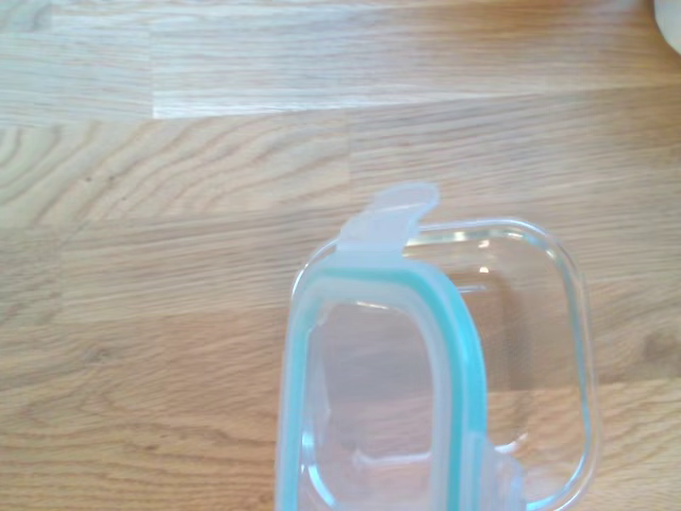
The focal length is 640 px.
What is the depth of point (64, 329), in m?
0.322
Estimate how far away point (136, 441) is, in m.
0.319
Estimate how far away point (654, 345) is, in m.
0.328
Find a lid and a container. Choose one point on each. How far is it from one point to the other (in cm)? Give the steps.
Lid: at (384, 417), depth ≈ 31.8 cm
Container: at (500, 409), depth ≈ 32.3 cm
Difference across the image ≈ 5.9 cm
Depth difference = 32.3 − 31.8 = 0.5 cm
Straight-line distance = √(difference across the image² + depth difference²) = √(5.9² + 0.5²) = 5.9 cm
